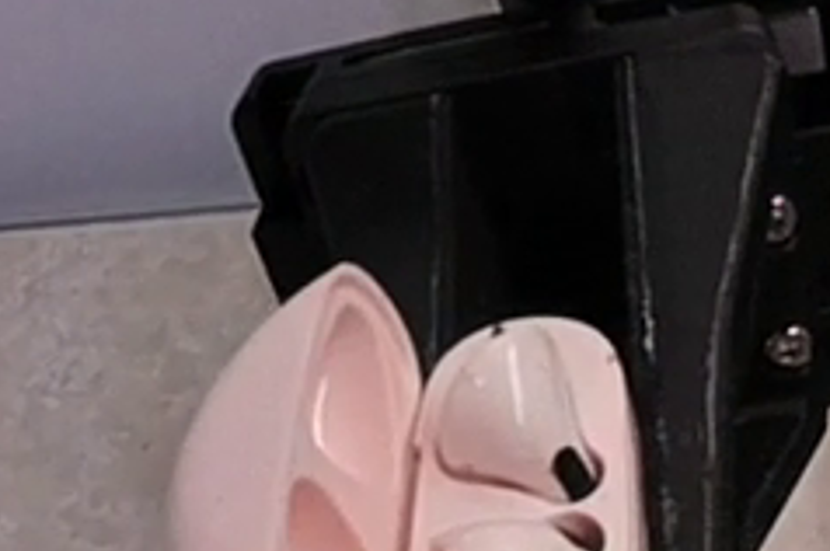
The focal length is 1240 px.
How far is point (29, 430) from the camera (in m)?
0.631
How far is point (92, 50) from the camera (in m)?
0.784
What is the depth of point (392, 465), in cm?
11.5
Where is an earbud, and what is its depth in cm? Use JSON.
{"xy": [510, 427], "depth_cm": 11.0}
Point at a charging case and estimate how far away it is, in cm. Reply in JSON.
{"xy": [315, 493], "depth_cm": 10.5}
